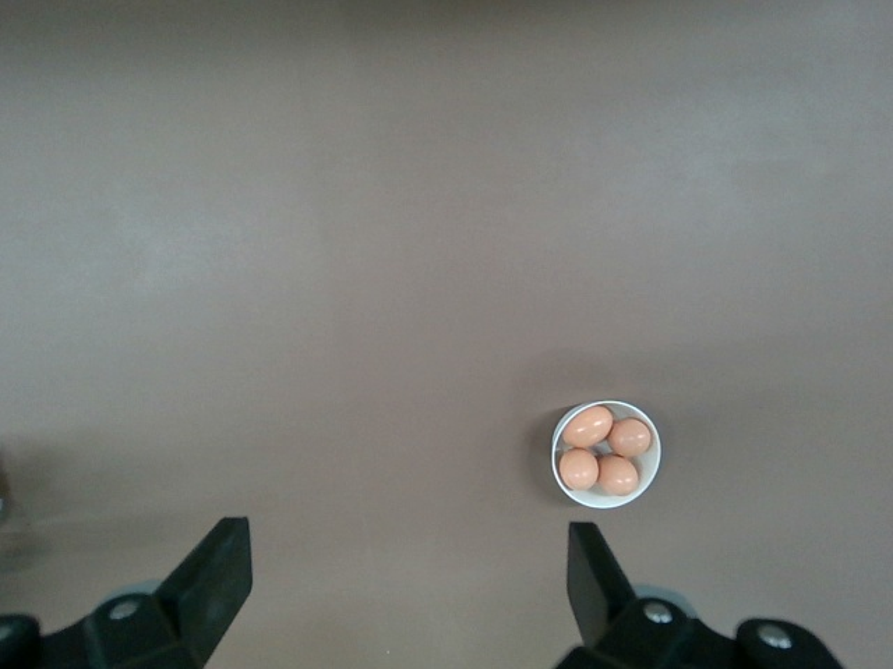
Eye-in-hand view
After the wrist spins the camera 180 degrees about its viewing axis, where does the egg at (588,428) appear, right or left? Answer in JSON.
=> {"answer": "left"}
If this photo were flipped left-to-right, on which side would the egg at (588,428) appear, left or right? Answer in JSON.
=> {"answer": "left"}
